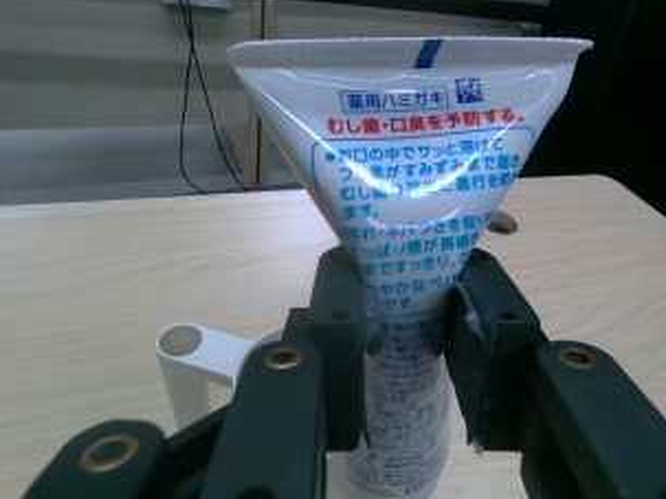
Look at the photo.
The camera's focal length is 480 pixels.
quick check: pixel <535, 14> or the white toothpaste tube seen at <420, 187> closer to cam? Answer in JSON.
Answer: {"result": "white toothpaste tube seen at <420, 187>"}
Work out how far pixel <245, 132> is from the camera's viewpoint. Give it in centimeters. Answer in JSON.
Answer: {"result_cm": 154.5}
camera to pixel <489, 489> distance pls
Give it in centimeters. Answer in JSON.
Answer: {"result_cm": 29.1}
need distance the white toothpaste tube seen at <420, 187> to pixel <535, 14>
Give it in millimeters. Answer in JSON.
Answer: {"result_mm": 1365}
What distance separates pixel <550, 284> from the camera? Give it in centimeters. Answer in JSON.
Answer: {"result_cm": 45.4}
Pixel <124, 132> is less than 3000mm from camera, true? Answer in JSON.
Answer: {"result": true}
